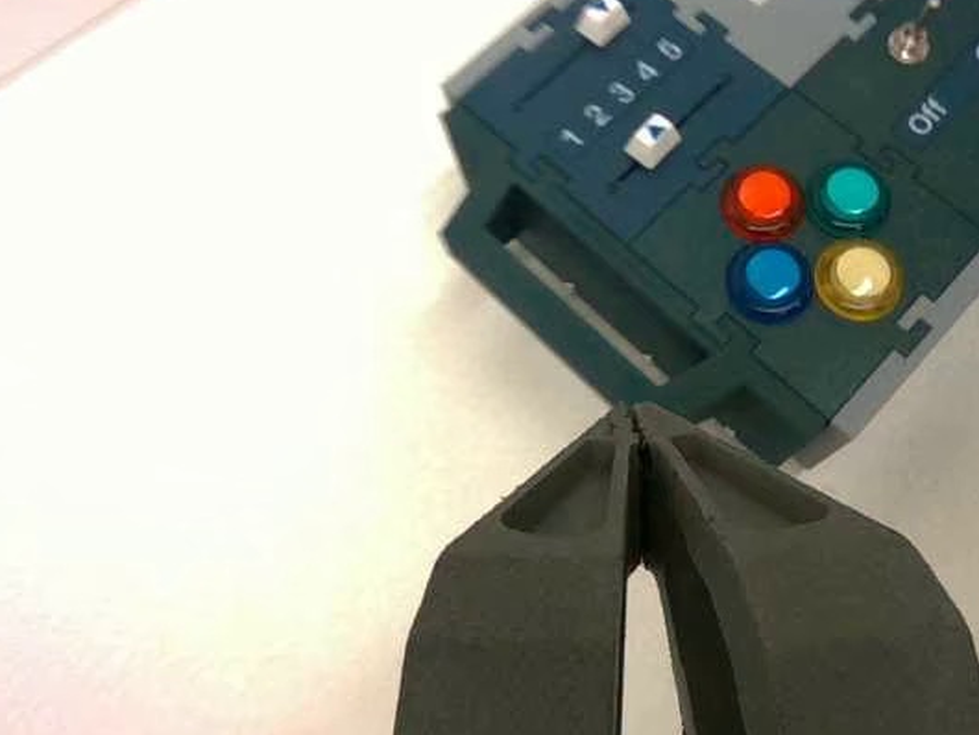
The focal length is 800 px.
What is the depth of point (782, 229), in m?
0.312
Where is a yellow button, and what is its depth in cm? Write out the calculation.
Pixel: (858, 274)
Endpoints: (817, 280), (902, 280)
Apparent span = 902 - 817 = 85 px
True span ≈ 3.1 cm
Distance from the camera = focal length * true span / apparent span = 800 * 3.1 / 85 = 29.2 cm
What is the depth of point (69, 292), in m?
0.415
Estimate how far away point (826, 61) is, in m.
0.342
